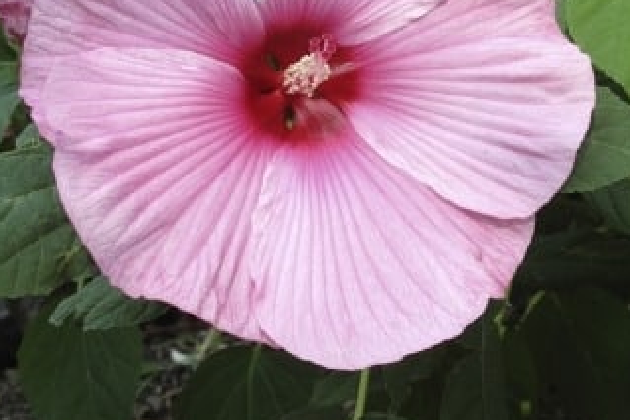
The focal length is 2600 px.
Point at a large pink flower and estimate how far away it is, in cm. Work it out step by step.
Location: (311, 93)
Opposite edges: (42, 129), (583, 58)
Size in pixels = √((583 − 42)² + (129 − 58)²) = 546 px
Physical size ≈ 18.7 cm
Distance = focal length × physical size / size in pixels = 2600 × 18.7 / 546 = 89.0 cm
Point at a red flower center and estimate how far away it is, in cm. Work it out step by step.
Location: (299, 83)
Opposite edges: (295, 28), (303, 139)
Size in pixels = √((303 − 295)² + (139 − 28)²) = 111 px
Physical size ≈ 3.9 cm
Distance = focal length × physical size / size in pixels = 2600 × 3.9 / 111 = 91.4 cm
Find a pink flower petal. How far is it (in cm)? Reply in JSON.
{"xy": [480, 91], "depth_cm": 89.7}
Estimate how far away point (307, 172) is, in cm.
89.4
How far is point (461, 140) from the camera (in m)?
0.892
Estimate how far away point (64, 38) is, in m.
0.873
